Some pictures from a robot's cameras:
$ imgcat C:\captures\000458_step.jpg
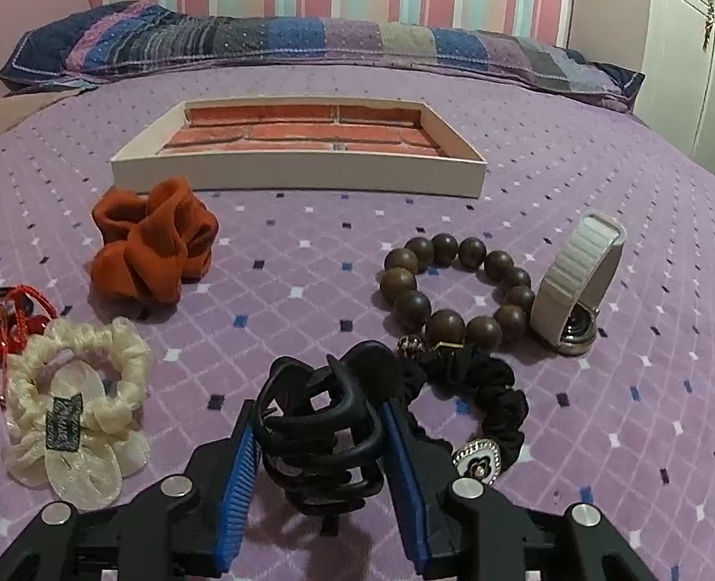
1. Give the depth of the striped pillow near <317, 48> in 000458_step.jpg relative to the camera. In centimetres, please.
100.7 cm.
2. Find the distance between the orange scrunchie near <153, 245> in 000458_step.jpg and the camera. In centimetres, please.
17.7 cm.
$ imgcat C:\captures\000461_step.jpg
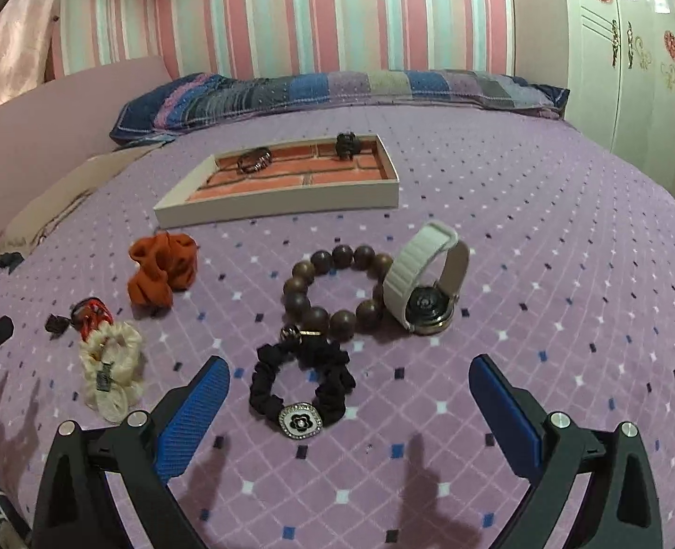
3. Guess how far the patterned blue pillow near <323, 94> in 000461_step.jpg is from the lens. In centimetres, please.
100.2 cm.
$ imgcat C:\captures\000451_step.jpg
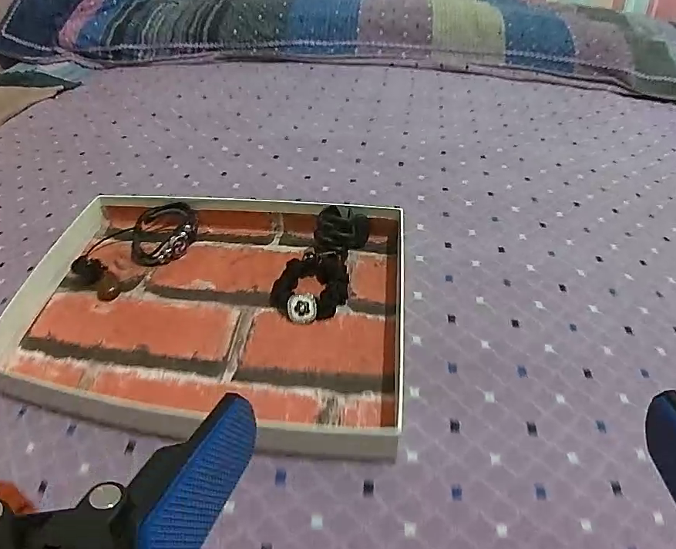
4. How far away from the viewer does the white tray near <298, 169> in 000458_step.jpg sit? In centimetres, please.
32.2 cm.
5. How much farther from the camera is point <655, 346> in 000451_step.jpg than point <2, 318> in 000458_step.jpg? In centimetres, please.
18.0 cm.
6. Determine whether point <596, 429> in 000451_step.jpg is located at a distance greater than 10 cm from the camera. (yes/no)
Yes.
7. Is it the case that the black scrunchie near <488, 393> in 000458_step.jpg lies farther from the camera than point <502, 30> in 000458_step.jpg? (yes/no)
No.
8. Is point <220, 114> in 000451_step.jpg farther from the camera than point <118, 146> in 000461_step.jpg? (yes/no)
No.
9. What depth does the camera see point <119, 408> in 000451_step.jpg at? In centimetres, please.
27.6 cm.
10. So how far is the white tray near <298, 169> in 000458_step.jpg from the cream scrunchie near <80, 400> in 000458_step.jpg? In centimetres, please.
24.6 cm.
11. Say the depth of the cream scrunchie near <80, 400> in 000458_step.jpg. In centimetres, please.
13.3 cm.
